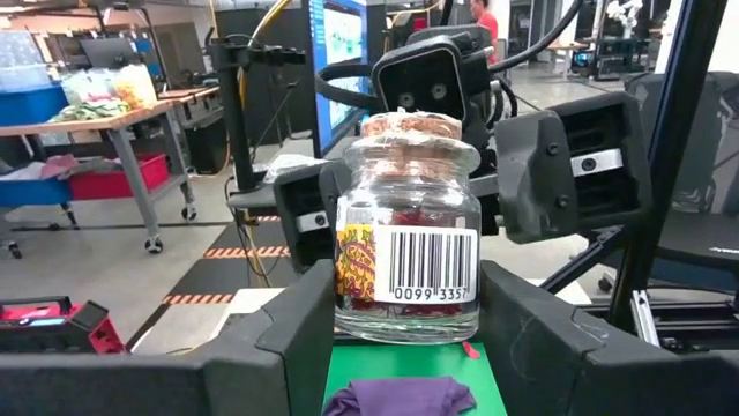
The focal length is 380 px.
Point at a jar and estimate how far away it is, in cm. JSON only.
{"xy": [409, 206], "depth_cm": 8.8}
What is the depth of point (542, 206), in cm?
17.1
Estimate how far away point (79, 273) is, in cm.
271.2
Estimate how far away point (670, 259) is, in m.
1.332
